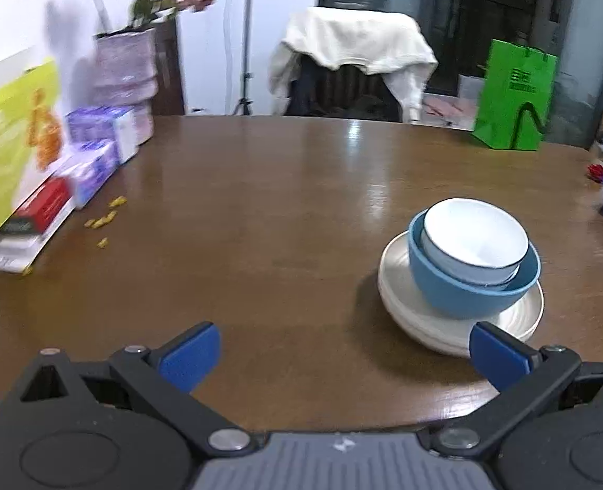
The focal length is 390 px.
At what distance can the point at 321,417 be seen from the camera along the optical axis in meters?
0.33

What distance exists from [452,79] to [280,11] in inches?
104.81

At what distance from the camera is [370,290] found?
1.518 ft

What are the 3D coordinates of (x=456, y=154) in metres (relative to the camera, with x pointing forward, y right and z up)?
(0.826, 0.349, 0.206)

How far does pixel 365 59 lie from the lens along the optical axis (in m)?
1.51

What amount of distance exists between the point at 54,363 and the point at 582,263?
0.67 meters

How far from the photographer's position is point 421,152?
0.81 m

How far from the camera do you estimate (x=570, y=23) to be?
6.244ft

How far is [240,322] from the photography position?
0.41m

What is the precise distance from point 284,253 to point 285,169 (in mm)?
240

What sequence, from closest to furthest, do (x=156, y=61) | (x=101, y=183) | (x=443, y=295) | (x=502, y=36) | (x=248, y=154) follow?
(x=443, y=295) < (x=101, y=183) < (x=248, y=154) < (x=156, y=61) < (x=502, y=36)

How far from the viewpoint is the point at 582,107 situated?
230.0 cm

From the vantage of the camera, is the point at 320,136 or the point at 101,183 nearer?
the point at 101,183

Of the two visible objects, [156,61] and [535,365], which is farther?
[156,61]

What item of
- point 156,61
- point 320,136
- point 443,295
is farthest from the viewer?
point 156,61

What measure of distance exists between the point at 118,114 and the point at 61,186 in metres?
0.20

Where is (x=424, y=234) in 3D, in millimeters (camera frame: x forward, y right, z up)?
(372, 120, 10)

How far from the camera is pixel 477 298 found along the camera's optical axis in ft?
1.09

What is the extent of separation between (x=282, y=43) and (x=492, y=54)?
0.89m

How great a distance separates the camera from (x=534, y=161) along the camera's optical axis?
84.8 cm

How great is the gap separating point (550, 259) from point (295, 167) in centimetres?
46.8

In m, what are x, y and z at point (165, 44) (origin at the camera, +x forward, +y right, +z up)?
(1.162, -0.481, 0.670)
